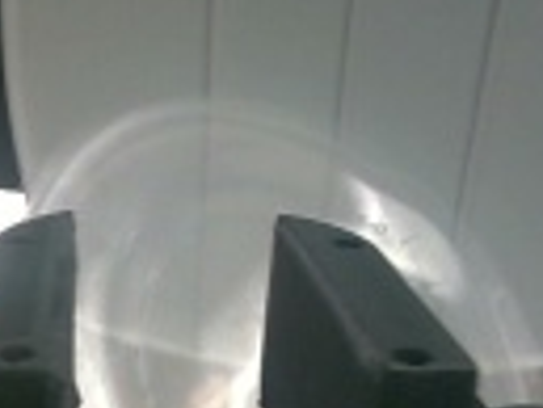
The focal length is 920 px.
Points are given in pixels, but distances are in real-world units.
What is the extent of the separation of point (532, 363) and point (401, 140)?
0.07m

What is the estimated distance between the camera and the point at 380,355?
0.268 ft

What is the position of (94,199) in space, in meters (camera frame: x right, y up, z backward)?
(-0.047, 0.001, -0.241)

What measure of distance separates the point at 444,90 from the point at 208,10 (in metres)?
0.06

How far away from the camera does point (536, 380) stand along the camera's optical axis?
0.862 feet

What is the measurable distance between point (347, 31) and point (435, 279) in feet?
0.23

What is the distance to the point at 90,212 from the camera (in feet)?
0.79

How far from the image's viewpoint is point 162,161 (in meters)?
0.24

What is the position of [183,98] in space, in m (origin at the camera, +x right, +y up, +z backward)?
(-0.023, 0.026, -0.233)

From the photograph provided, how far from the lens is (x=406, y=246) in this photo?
248 millimetres

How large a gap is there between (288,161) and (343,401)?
6.25 inches

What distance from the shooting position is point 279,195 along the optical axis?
24.5cm

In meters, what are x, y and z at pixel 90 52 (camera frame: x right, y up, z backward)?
(-0.045, 0.038, -0.225)

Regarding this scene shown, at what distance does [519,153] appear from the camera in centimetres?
24.2

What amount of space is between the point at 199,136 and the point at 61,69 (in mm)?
39

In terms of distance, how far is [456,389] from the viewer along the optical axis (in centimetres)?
8.1

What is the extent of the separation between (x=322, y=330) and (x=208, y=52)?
0.15 meters

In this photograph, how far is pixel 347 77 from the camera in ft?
0.77
